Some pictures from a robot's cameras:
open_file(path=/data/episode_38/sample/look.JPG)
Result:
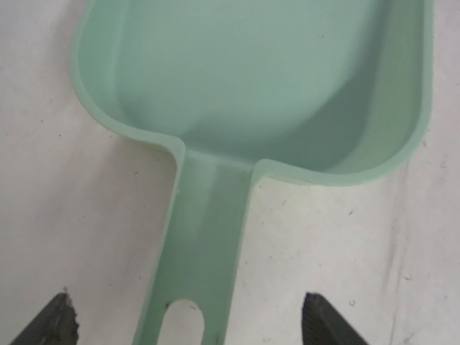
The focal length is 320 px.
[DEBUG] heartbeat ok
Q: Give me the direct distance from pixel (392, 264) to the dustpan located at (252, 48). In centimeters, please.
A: around 10.5cm
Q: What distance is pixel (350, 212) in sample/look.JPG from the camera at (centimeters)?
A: around 14.6cm
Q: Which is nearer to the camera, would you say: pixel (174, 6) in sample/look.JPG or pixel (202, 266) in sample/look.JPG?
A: pixel (202, 266) in sample/look.JPG
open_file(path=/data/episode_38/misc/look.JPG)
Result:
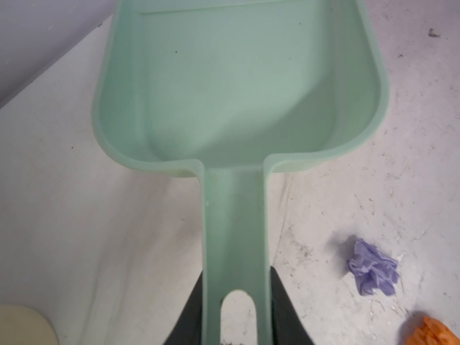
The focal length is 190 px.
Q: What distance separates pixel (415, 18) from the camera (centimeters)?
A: around 16.6cm
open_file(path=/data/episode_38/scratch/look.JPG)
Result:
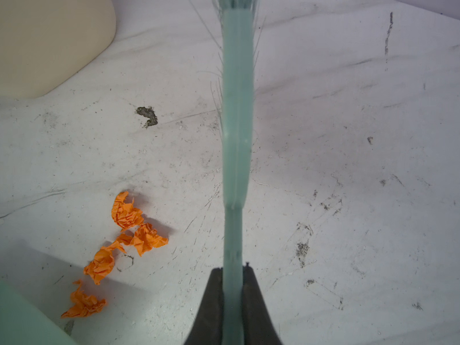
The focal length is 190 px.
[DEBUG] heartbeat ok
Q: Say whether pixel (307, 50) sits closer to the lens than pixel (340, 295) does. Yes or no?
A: no
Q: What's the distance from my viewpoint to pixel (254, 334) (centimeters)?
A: around 6.1cm
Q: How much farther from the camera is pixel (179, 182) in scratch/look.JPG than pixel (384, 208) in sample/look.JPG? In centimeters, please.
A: 9.8cm
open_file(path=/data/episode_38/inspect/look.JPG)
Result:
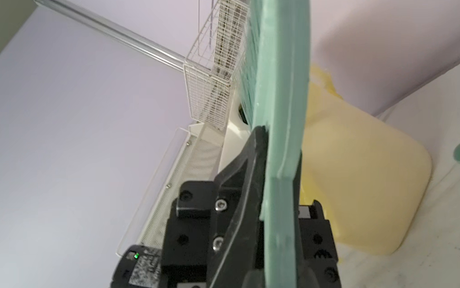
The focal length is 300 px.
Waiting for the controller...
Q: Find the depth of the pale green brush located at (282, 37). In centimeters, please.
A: around 8.0cm
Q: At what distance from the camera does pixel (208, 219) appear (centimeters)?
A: around 19.2cm
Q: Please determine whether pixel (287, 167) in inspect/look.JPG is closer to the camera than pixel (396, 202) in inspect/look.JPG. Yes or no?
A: yes
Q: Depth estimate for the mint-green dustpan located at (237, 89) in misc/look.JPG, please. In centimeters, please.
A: around 14.2cm
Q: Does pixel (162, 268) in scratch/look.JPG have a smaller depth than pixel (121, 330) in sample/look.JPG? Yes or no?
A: no
